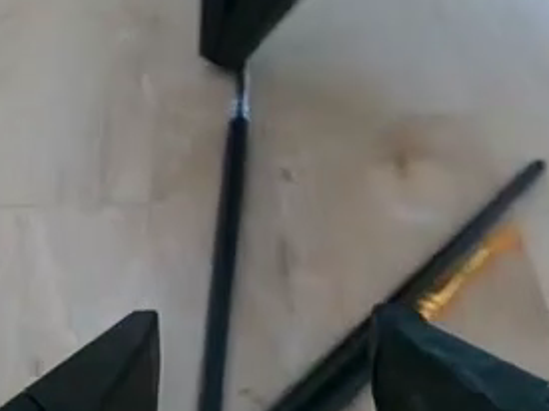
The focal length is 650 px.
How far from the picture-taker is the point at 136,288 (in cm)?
14.8

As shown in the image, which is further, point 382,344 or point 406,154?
point 406,154

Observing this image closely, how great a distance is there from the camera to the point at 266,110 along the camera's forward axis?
0.613 ft

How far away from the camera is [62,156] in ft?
0.56

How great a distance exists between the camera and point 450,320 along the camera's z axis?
148 mm

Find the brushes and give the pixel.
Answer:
[358, 372]

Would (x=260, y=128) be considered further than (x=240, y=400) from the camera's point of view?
Yes

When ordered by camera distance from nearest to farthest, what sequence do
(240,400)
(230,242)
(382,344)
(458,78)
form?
(382,344) < (240,400) < (230,242) < (458,78)

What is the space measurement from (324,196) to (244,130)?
31 mm

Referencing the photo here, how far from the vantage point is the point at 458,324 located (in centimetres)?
14.8

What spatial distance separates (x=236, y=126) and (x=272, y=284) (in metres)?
0.05

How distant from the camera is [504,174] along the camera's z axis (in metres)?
0.18

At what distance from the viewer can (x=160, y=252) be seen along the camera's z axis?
0.15 metres

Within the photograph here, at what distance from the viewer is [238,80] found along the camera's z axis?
0.637 ft

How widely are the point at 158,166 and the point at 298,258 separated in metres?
0.05

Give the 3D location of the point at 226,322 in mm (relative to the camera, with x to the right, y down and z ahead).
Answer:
(-11, 26, 144)

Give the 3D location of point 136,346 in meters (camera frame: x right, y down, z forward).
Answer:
(-0.019, 0.019, 0.087)

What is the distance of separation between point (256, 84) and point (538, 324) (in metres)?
0.10
